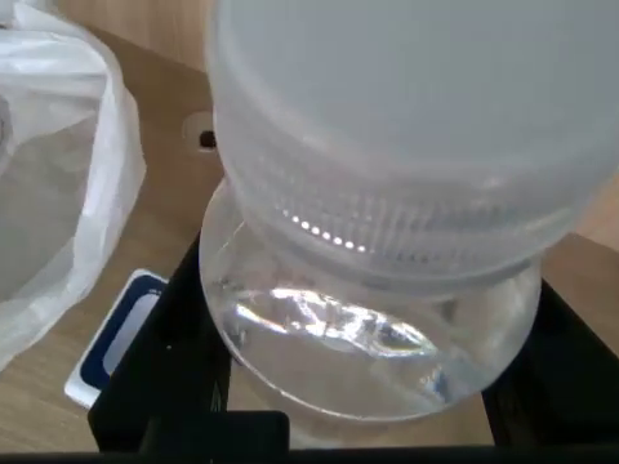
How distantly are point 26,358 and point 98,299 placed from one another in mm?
74

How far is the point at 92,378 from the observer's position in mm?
313

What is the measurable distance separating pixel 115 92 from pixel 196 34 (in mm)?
132

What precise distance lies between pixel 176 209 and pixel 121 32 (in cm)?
21.6

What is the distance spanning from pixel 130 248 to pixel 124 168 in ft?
0.264

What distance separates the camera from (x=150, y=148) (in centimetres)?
46.6

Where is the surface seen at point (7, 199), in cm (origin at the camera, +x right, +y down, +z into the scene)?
(-31.3, -3.4, 42.7)

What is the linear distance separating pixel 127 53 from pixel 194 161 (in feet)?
0.513

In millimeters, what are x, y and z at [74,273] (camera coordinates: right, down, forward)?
(-205, 37, 361)

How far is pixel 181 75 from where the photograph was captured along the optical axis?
0.502 m

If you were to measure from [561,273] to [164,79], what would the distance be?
0.531 meters

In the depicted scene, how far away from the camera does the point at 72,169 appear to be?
1.473ft

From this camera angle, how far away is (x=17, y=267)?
403mm

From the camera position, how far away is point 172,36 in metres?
0.462

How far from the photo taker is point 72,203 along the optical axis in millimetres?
440

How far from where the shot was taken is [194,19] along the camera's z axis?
1.421ft

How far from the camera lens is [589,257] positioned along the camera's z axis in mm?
511

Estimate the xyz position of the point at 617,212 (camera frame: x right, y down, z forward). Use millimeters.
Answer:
(338, -22, 461)
